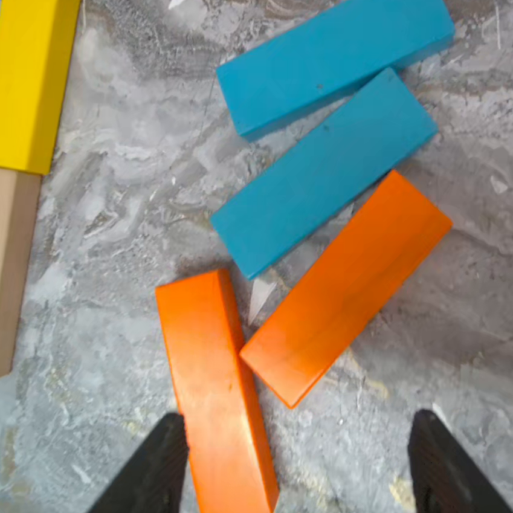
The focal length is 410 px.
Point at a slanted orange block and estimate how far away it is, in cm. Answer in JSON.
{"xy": [346, 286], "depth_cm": 15.3}
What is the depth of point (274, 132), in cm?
17.4
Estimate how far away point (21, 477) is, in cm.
18.7
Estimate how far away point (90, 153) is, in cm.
19.0
